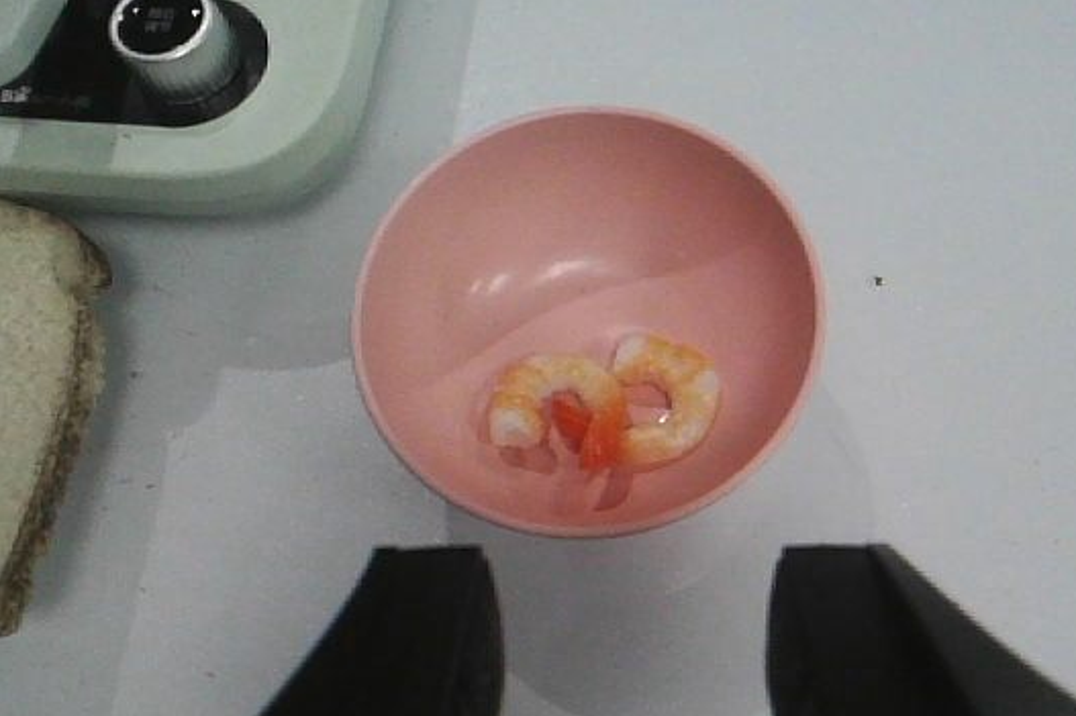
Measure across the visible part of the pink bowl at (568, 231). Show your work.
Physical size ≈ 13.3 cm
Edges: (354, 322), (823, 322)
Size in the image = 823 − 354 = 469 px
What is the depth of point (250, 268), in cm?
36.5
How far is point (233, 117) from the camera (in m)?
0.32
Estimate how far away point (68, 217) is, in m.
0.37
